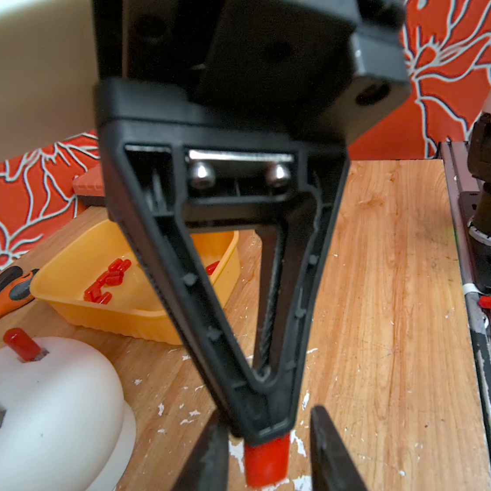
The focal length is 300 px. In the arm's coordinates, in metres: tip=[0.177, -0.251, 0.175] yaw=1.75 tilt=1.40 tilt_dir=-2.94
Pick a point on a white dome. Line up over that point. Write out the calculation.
White dome: pixel (23, 418)
Going straight down, the gripper lands at: (267, 421)
Gap right in the picture ≈ -0.161 m
Gap up in the picture ≈ 0.041 m
Picture right, in the arm's axes = (cos(yaw), sin(yaw)) = (cos(1.75), sin(1.75)) = (-0.178, 0.984)
Picture up, in the arm's axes = (-sin(yaw), cos(yaw)) = (-0.984, -0.178)
Move = gap right · picture right + gap up · picture up = -0.161 · (-0.178, 0.984) + 0.041 · (-0.984, -0.178) = (-0.012, -0.166) m
New position = tip + move = (0.177, -0.251) + (-0.012, -0.166) = (0.165, -0.417) m
Length of the move = √((-0.012)² + (-0.166)²) = 0.166 m
Lined up to begin with (within 0.02 m)? 0.166 ≥ 0.02, so no
